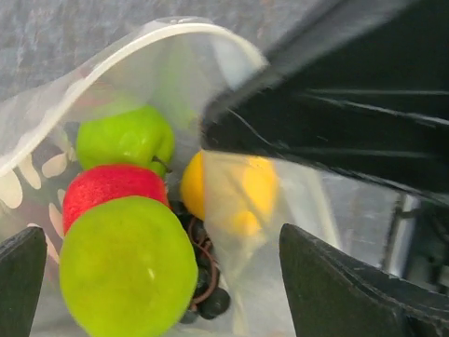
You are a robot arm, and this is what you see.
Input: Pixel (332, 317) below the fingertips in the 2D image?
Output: yes
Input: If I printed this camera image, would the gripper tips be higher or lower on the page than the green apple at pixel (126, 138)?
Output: lower
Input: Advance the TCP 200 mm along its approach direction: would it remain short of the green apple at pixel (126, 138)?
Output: no
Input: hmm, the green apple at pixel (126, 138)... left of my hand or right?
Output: left
